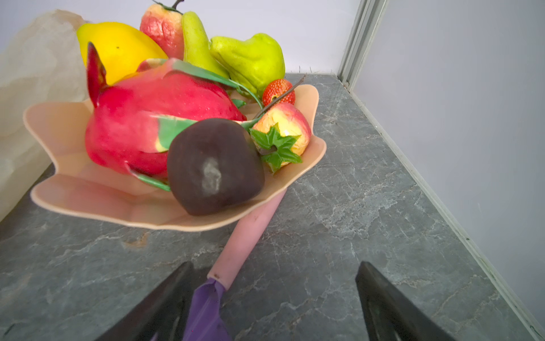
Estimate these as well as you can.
Which object is closer to the gripper's fingertips, the yellow citrus at (117, 47) or the pale strawberry at (283, 130)?
The pale strawberry.

i need to know: does the small red strawberry at (278, 91) go farther from the camera or closer to the camera when it's moved to the dragon fruit at (141, 124)?
Closer.

Tell me if the fingertips are on the left or right side of the pink wavy-edged dish at (88, 203) as seen in the image.
Right.

Can you tell if your hand is to the left of the dark round fruit at (215, 165)?
No.

Toward which side of the picture must the dragon fruit at (141, 124) be pushed to come into line with the gripper?
Right.

Measured from the camera, is the small red strawberry at (278, 91) closer or farther than the dark round fruit at (215, 165)?
Farther.

which direction does the yellow citrus at (117, 47) need to be dragged to reach the small red strawberry at (278, 91), right or left?
Right.

